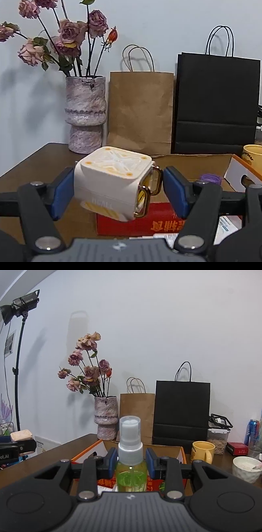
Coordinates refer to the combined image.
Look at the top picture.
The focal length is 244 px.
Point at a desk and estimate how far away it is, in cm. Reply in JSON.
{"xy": [17, 175], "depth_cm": 55.1}
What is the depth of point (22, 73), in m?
0.855
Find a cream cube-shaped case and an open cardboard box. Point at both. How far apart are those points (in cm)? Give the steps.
Cream cube-shaped case: at (112, 183), depth ≈ 13.1 cm
Open cardboard box: at (200, 165), depth ≈ 56.5 cm
Difference in the image plane ≈ 22.0 cm
Depth difference = 56.5 − 13.1 = 43.4 cm
Straight-line distance = √(difference in the image plane² + depth difference²) = √(22.0² + 43.4²) = 48.7 cm
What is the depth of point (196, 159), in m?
0.562
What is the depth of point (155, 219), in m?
0.346
